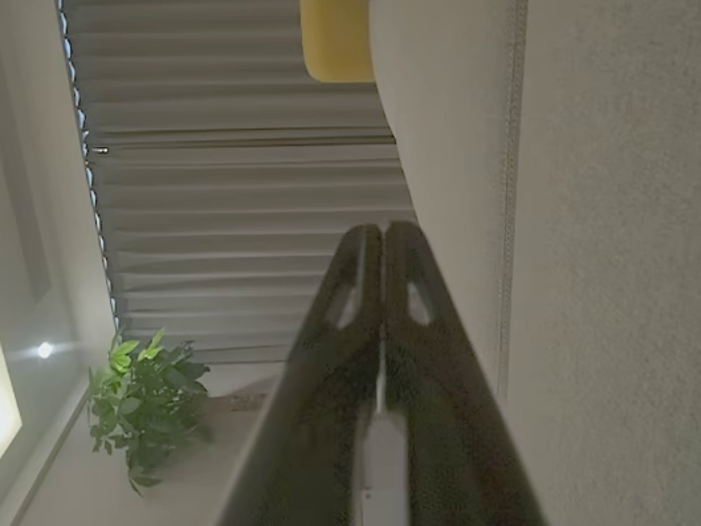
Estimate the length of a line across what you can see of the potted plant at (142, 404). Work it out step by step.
Physical span ≈ 72.0 cm
Edges: (94, 445), (194, 361)
Apparent span = √((194 − 94)² + (445 − 361)²) = 131 px
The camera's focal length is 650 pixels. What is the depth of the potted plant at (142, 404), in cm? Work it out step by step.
Depth = focal length × physical span / apparent span = 650 × 72.0 / 131 = 357.3 cm
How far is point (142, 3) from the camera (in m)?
3.75
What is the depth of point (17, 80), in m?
3.80
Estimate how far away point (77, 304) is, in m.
4.33
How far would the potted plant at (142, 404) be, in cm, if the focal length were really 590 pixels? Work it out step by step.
Depth = focal length × physical span / apparent span = 590 × 72.0 / 131 = 324.3 cm
